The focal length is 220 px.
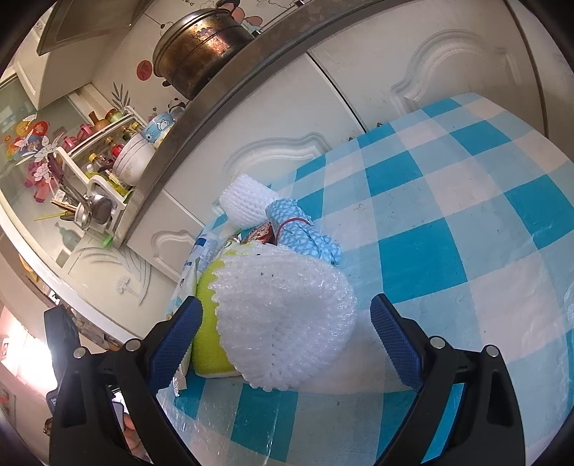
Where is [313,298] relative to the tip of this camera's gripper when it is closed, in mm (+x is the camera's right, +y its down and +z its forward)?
(10, -9, -32)

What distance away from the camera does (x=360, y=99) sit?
0.267 meters

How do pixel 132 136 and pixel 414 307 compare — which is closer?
pixel 414 307

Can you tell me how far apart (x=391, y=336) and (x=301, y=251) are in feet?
0.308

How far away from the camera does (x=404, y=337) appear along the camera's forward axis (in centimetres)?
7.4

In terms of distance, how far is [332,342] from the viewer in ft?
0.369

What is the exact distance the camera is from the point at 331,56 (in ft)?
0.740

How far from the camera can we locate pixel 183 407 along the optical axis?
164 millimetres

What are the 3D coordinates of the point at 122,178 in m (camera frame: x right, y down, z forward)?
(-0.431, -0.153, 0.439)

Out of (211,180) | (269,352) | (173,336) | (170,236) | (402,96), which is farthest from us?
(170,236)

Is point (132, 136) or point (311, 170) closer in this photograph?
point (311, 170)

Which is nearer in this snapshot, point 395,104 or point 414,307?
point 414,307

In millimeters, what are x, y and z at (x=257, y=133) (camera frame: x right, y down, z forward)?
(-51, -172, 333)

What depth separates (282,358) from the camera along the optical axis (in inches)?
4.18

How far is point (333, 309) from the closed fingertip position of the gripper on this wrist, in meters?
0.032

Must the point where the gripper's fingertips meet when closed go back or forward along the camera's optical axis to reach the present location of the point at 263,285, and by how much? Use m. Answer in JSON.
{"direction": "back", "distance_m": 0.029}

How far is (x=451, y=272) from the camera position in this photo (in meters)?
0.108

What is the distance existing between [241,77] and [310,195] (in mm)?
196

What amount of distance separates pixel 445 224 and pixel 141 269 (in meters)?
0.954

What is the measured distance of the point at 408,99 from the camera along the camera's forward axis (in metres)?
0.246

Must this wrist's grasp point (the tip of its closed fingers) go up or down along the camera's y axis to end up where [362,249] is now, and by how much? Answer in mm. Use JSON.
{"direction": "up", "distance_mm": 27}

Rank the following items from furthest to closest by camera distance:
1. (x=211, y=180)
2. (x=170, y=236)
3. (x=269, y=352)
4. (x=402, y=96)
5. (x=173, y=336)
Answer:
(x=170, y=236)
(x=211, y=180)
(x=402, y=96)
(x=269, y=352)
(x=173, y=336)

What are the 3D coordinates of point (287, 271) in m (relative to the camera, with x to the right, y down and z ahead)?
(-0.001, 0.015, 0.099)

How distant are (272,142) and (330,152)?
0.098 m

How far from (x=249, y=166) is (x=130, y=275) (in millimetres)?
707

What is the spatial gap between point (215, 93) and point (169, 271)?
0.666 m

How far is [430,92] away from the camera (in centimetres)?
22.5
